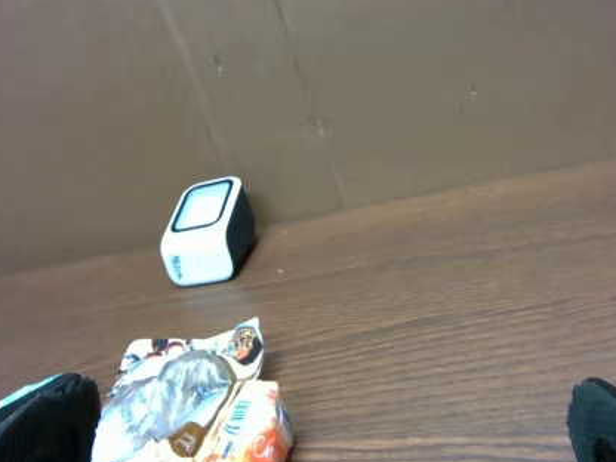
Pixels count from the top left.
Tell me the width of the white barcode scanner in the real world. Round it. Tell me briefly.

11 cm

